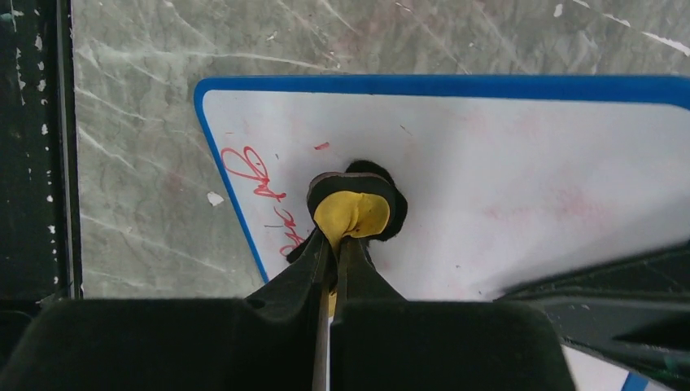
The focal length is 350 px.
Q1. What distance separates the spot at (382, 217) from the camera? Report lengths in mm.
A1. 132 millimetres

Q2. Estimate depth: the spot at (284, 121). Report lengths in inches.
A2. 6.1 inches

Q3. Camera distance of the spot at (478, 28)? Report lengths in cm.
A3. 21.1 centimetres

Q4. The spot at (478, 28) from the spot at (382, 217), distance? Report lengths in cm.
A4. 14.9 centimetres

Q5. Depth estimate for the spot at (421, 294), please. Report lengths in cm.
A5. 16.6 centimetres

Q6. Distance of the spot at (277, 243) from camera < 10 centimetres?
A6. nope

